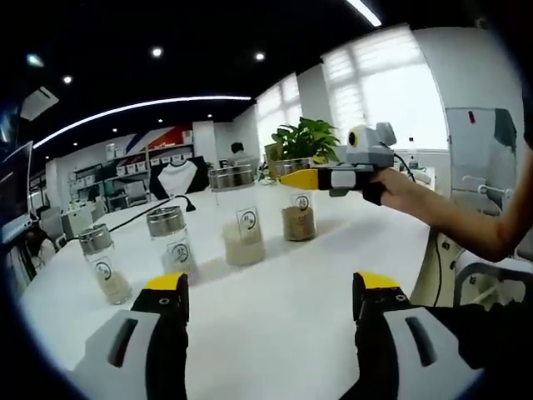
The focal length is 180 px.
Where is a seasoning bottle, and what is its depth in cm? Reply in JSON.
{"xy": [231, 183], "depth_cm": 19.0}
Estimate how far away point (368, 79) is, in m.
1.724
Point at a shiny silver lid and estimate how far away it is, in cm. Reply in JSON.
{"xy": [165, 221], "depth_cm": 15.4}
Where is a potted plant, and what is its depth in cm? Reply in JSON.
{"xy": [306, 142], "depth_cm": 86.8}
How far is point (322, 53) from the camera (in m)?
2.119
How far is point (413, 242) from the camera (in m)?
0.183
